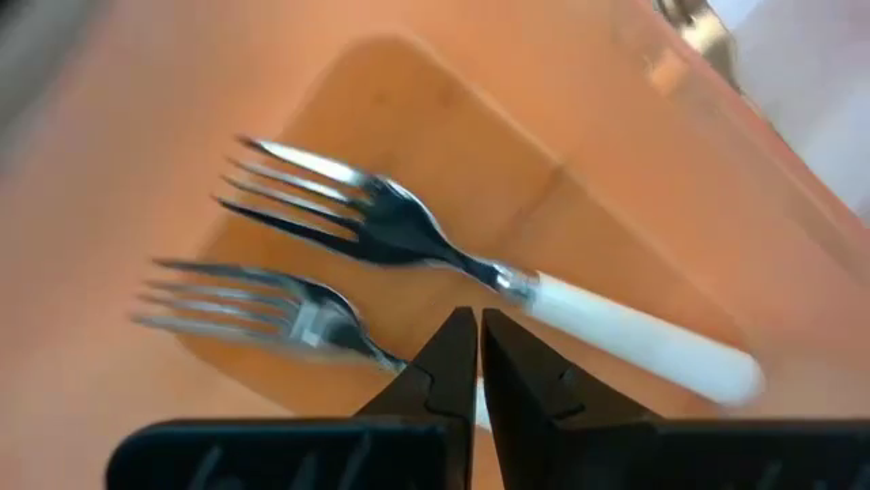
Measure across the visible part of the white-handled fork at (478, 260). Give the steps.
Actual span ≈ 16.5 cm
Opposite edges: (239, 166), (761, 373)
Span in the image = √((761 − 239)² + (373 − 166)²) = 562 px
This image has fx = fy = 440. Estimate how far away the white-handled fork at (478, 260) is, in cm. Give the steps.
Depth = focal length × actual span ÷ span in the image = 440 × 16.5 ÷ 562 = 12.9 cm
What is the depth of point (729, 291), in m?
0.141
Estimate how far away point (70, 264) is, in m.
0.115
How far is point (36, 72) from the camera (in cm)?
10.6
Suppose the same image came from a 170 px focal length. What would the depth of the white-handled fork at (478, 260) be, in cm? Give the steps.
Depth = focal length × actual span ÷ span in the image = 170 × 16.5 ÷ 562 = 5.0 cm
